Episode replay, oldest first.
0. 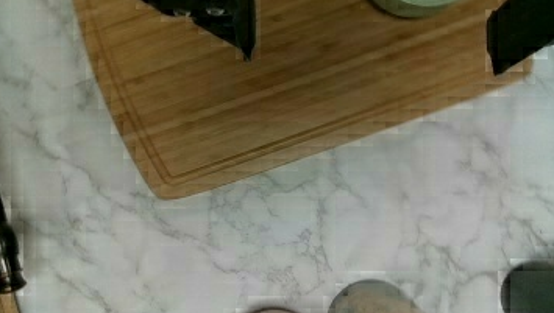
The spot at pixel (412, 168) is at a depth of 49.4 centimeters.
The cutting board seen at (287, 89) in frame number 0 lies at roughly 48.3 centimeters from the camera.
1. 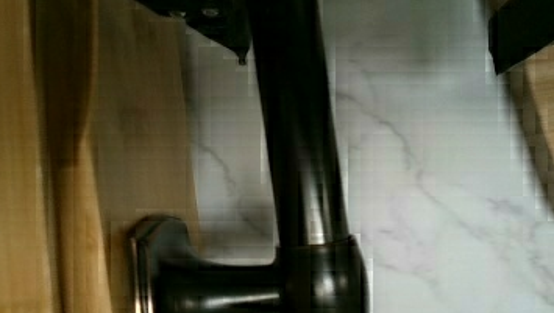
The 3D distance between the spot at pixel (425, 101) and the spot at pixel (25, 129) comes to 17.7 centimeters.
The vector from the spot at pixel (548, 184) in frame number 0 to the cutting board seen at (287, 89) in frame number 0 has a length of 28.4 centimeters.
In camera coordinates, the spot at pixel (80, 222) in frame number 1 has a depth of 10.7 centimeters.
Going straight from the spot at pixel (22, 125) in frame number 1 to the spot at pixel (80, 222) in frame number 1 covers 2.4 centimeters.
